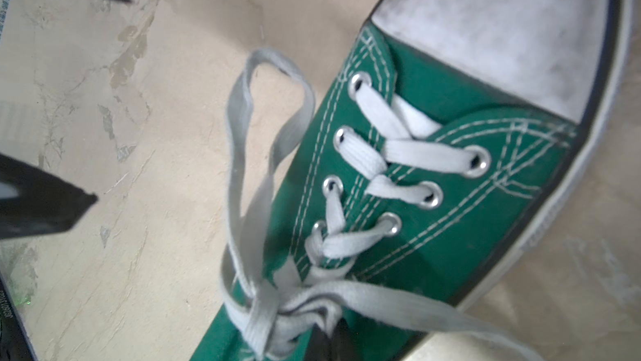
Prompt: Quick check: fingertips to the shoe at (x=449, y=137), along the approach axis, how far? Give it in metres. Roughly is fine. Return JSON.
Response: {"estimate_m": 0.02}

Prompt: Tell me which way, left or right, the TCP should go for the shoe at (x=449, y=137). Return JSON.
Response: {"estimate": "right"}

